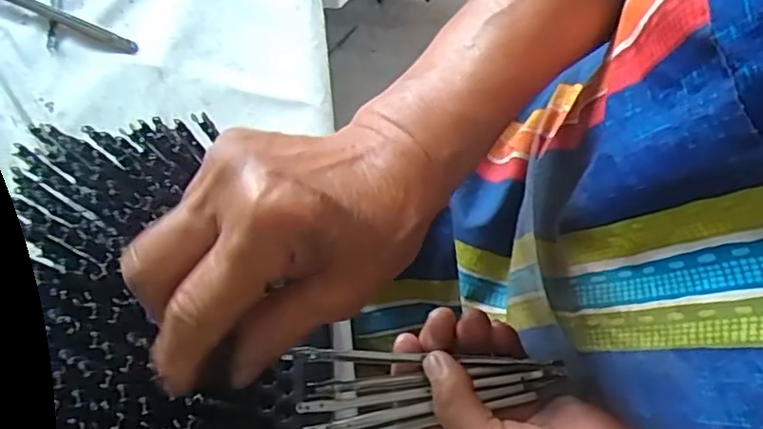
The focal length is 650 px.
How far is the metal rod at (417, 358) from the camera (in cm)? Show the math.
Opposite edges: (286, 353), (561, 366)
True size ≈ 13.6 cm
Apparent size = √((561 − 286)² + (366 − 353)²) = 275 px
Distance = focal length × true size ÷ apparent size = 650 × 13.6 ÷ 275 = 32.1 cm
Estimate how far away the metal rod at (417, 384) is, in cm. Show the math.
Opposite edges: (307, 396), (553, 382)
True size ≈ 12.1 cm
Apparent size = √((553 − 307)² + (396 − 382)²) = 246 px
Distance = focal length × true size ÷ apparent size = 650 × 12.1 ÷ 246 = 32.0 cm
